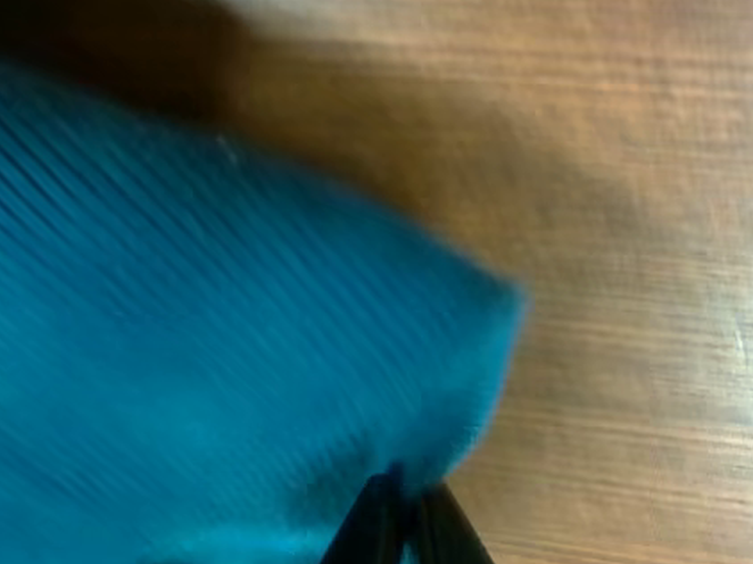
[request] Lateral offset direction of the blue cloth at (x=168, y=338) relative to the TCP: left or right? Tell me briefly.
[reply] Looks like left.
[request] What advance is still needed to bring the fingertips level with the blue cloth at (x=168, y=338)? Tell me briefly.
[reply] Estimated 11 mm.
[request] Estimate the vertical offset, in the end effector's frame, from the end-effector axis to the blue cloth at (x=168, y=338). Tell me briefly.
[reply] Offset is 25 mm up.
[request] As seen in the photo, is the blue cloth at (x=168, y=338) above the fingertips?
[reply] Yes.
